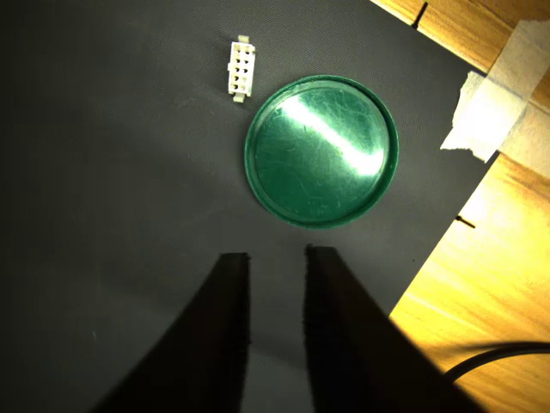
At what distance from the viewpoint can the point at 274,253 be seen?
276mm

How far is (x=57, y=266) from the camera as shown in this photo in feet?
0.891

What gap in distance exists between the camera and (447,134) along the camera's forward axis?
26.1 centimetres

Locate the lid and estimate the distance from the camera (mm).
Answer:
(321,151), 263 mm

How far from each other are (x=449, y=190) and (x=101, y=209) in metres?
0.176

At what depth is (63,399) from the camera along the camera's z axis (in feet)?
0.977

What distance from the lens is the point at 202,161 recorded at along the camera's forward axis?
0.261 metres

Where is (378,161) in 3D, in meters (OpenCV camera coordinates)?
(0.052, -0.023, 0.264)

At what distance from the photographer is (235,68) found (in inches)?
9.79

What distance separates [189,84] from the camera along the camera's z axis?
25.0 cm

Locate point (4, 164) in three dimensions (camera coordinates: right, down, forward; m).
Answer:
(-0.133, -0.020, 0.259)

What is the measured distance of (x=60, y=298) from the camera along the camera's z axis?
0.913 feet

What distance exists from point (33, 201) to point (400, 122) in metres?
0.185

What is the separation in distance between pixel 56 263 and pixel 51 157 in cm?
5.5

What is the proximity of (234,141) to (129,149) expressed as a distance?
51mm

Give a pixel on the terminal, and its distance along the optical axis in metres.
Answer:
[241,69], 0.247 metres
